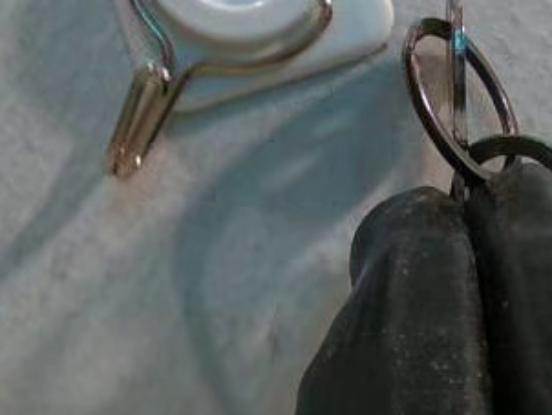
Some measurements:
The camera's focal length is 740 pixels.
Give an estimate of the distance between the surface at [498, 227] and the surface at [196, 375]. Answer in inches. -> I'd say 3 inches.
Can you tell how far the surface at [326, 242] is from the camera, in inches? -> Around 5 inches.
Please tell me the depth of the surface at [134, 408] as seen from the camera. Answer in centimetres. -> The surface at [134, 408] sits about 14 centimetres away.
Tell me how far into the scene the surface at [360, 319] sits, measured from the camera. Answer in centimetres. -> 7 centimetres.
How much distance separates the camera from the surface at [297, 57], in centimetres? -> Somewhere near 12 centimetres.
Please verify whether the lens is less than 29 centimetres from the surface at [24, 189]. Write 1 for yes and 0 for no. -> 1
